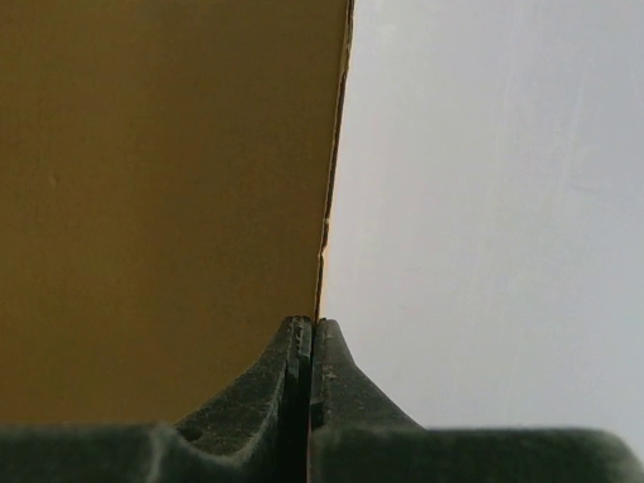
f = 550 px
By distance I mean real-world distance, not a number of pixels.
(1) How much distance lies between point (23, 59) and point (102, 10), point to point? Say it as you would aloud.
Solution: thirty-three millimetres
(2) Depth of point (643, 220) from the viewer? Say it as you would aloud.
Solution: four hundred eighty-five millimetres
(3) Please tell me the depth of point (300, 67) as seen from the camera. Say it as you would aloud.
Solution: one hundred sixty-six millimetres
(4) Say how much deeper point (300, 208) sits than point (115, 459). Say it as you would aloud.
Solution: one hundred thirty-seven millimetres
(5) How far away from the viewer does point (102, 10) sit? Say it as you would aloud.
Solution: one hundred seventy-seven millimetres
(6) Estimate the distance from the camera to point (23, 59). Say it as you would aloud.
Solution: one hundred eighty-four millimetres
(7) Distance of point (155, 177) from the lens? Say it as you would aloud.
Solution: one hundred eighty-two millimetres
